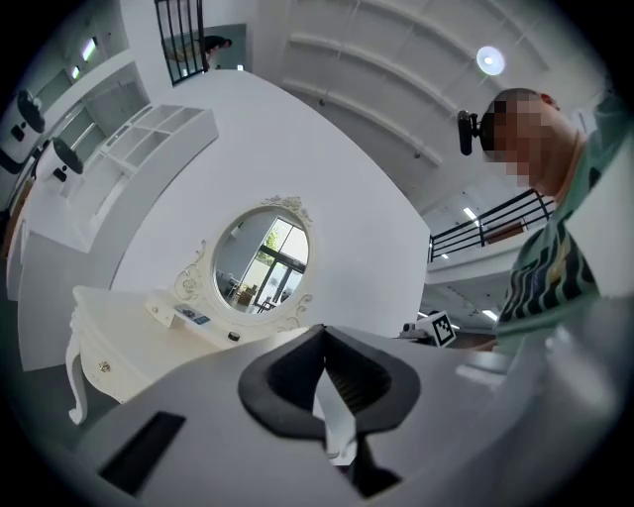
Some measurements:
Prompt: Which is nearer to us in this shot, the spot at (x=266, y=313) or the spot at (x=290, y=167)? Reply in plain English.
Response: Should be the spot at (x=266, y=313).

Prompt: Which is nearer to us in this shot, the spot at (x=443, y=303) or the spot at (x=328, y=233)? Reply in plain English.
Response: Should be the spot at (x=328, y=233).

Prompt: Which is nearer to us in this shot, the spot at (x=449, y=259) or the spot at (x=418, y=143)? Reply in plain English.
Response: Should be the spot at (x=449, y=259).

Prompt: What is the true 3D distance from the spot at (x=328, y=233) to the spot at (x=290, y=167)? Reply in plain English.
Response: roughly 0.53 m

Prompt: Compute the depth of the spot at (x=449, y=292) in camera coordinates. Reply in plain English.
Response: 2.92 m from the camera.

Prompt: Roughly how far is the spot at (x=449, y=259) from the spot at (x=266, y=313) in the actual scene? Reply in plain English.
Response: Around 3.44 m.

